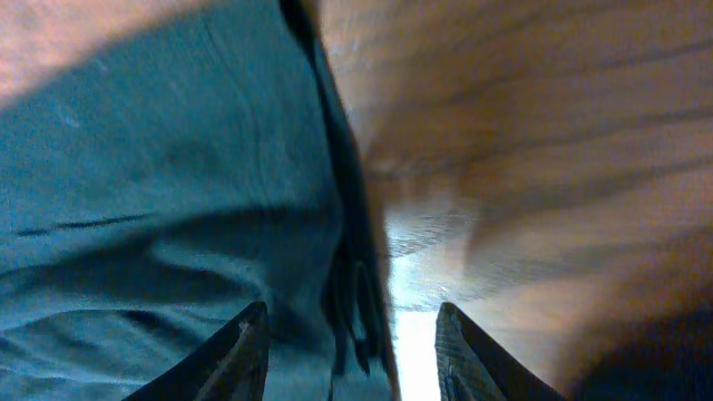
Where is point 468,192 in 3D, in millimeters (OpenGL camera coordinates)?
(32, 2, -100)

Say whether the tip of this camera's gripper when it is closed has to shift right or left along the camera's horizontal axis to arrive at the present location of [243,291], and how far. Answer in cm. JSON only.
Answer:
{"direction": "left", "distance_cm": 3.9}

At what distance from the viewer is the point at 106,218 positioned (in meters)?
0.132

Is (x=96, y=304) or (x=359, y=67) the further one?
(x=96, y=304)

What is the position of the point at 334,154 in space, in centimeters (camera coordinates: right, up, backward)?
(-0.5, 1.3, -10.4)

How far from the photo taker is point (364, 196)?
10.7cm

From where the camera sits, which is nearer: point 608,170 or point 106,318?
point 608,170

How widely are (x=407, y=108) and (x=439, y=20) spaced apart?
2.2 cm

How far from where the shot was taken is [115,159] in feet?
0.399

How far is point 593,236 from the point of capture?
9.6 cm

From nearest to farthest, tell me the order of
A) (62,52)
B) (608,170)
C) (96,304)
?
(608,170), (62,52), (96,304)

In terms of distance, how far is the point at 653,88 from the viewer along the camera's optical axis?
81 millimetres

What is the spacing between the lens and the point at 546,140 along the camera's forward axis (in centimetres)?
9.0

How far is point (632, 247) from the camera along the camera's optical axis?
9.5cm

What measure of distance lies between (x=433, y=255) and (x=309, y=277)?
0.041 metres

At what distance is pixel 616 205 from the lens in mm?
92

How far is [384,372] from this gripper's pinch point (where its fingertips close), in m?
0.045

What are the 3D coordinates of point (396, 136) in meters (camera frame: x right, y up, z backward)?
(0.012, 0.017, -0.099)

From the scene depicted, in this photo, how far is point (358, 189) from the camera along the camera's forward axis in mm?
106

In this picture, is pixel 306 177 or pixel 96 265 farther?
pixel 96 265

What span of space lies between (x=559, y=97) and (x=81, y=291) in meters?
0.175

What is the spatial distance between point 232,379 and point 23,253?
137 millimetres

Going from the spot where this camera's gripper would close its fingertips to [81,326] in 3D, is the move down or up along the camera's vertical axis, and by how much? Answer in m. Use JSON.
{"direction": "down", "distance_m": 0.019}

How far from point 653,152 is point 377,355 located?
0.327 ft

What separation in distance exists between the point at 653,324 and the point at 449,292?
0.184 ft

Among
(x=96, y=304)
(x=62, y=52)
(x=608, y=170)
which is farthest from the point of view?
(x=96, y=304)

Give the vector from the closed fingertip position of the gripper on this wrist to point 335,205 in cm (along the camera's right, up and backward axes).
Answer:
(-0.5, 3.3, -1.4)
